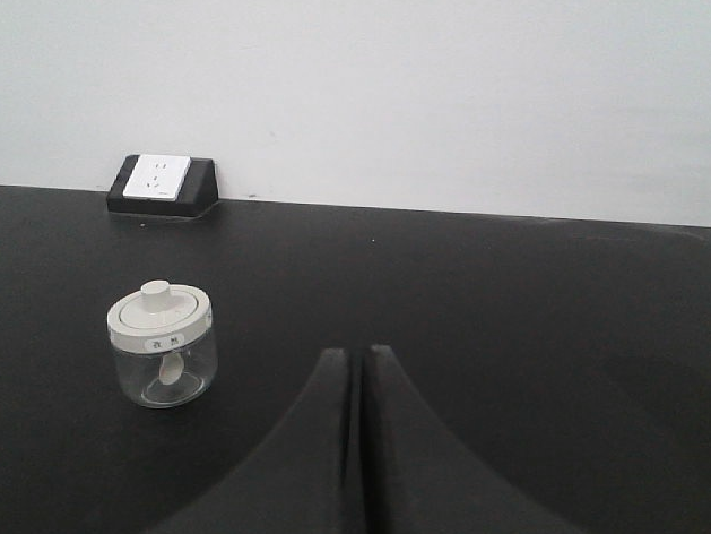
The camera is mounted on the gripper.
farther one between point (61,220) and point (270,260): Point (61,220).
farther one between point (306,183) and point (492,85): Point (306,183).
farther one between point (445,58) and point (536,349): Point (445,58).
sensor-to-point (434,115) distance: 805 mm.
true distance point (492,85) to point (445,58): 75 mm.
